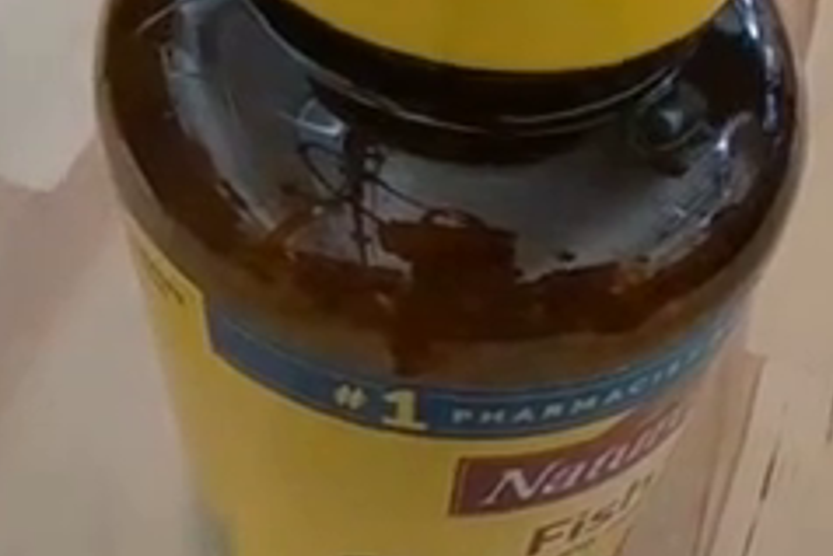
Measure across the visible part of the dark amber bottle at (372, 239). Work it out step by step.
Actual size: about 6.2 cm
Endpoints: (134, 239), (775, 239)
Size in the image = 775 - 134 = 641 px
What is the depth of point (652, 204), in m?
0.105
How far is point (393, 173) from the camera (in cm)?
9.8
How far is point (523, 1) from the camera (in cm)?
8.3
